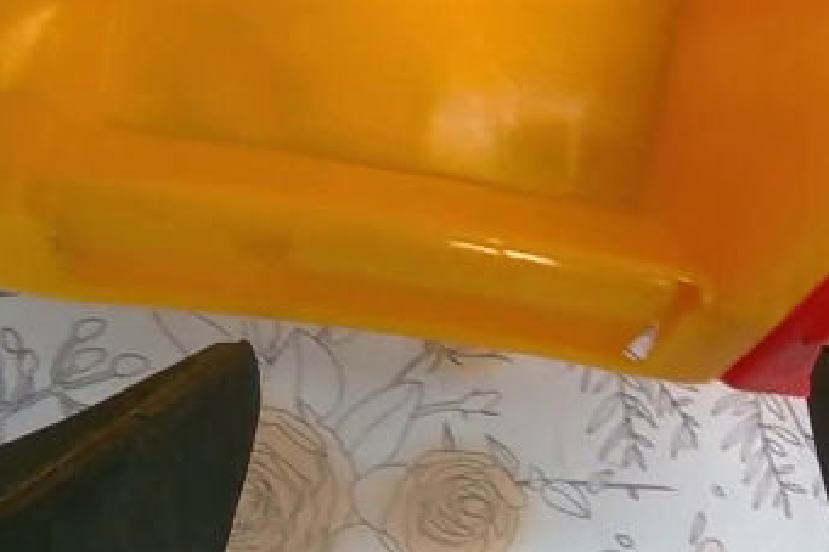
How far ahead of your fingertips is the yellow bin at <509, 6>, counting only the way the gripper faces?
Measured along the approach axis, the fingertips are short of the yellow bin at <509, 6> by 68 millimeters.
